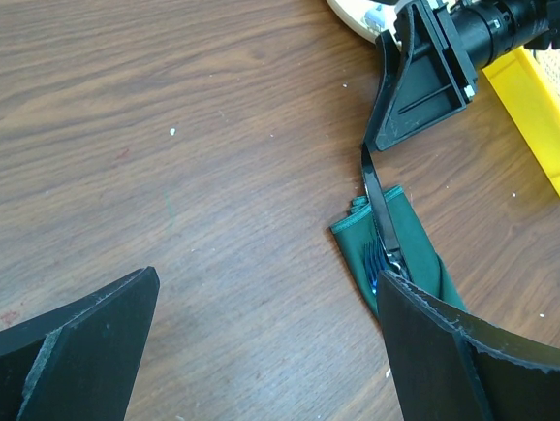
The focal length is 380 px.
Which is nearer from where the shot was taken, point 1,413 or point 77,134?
point 1,413

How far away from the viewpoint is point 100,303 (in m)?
0.10

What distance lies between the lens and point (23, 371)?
2.85 inches

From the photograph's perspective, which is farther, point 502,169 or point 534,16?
point 502,169

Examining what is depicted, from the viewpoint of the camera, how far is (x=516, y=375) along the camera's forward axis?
60 millimetres

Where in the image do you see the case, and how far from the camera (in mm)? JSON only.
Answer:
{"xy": [418, 257], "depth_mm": 350}

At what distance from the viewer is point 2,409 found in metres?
0.07

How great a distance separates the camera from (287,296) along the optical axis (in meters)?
0.31

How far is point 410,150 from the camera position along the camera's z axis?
40.6 centimetres

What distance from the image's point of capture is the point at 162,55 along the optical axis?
0.33 meters

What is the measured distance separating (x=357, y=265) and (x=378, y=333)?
0.205 ft

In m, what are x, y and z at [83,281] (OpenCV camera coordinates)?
(-0.135, 0.049, 0.259)

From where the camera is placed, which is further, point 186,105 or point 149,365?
point 186,105

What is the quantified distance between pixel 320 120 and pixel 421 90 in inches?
3.83

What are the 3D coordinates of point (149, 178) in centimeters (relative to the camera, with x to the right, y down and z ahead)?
(-10.2, -2.5, 29.7)

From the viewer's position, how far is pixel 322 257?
1.083ft

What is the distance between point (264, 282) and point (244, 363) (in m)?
0.06

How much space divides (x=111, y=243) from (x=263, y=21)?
26.5 cm
